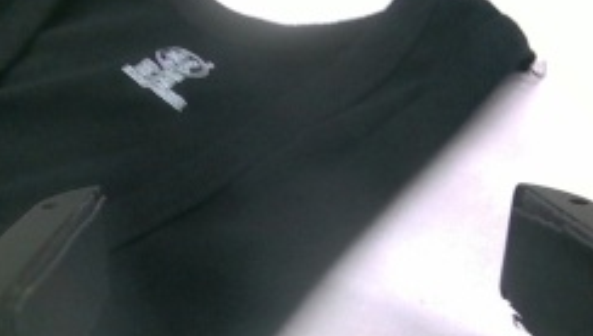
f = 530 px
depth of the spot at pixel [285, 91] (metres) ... 0.182
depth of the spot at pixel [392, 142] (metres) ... 0.166
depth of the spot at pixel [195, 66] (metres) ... 0.194
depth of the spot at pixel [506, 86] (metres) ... 0.179
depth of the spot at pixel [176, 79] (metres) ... 0.190
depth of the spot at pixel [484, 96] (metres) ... 0.176
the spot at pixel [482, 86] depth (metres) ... 0.176
